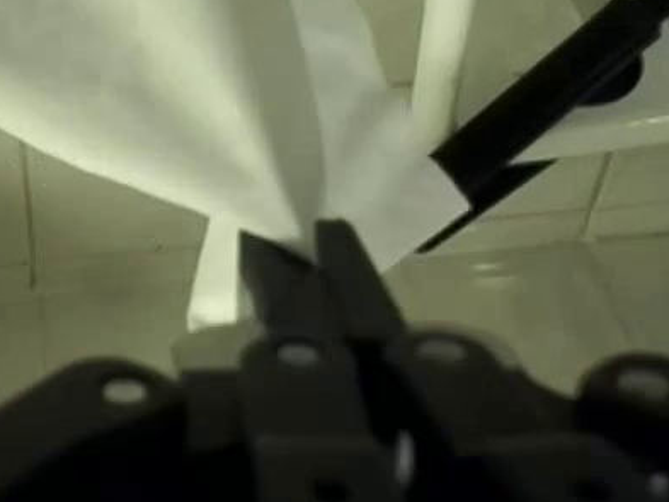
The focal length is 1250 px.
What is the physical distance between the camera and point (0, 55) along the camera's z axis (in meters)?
0.171

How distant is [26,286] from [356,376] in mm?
625

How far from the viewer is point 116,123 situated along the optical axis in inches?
6.63

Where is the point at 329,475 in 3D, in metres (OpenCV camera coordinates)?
(-0.001, 0.018, 0.104)

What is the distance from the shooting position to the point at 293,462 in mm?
105

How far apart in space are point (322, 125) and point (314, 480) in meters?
0.077

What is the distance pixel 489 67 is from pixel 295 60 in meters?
0.453

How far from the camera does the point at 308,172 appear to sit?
168 millimetres

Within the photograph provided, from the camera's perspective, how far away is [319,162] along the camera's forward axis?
16.9 cm

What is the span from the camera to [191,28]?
167mm

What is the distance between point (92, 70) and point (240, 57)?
0.021 m

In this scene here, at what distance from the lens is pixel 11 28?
17.2 centimetres

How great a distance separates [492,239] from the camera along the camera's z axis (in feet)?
2.591

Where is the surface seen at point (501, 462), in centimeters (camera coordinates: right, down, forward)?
(1.3, 1.7, 10.9)

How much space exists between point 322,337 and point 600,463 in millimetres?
37

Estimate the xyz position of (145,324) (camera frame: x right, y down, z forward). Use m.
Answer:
(-0.110, 0.043, 0.729)

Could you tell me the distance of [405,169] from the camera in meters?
0.178
